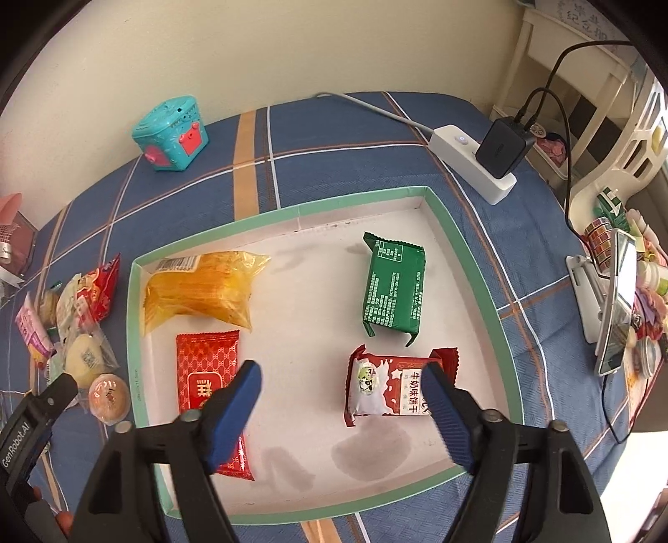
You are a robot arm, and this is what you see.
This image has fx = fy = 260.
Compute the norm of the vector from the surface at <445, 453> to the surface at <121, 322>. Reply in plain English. The surface at <121, 322> lies at a distance from the surface at <445, 453> of about 31.9cm.
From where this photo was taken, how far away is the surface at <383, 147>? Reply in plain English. The distance from the camera to the surface at <383, 147> comes out to 26.8cm.
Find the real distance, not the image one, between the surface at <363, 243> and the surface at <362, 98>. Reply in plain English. As the crow flies, the surface at <363, 243> to the surface at <362, 98> is 28.5cm.
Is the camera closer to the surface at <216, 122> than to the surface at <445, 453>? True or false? False
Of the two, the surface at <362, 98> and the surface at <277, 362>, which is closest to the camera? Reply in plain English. Depth-wise, of the surface at <362, 98> and the surface at <277, 362>, the nearer is the surface at <277, 362>.
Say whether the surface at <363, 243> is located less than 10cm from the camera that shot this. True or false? False
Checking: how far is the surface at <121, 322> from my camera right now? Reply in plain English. The camera is separated from the surface at <121, 322> by 19.1cm.
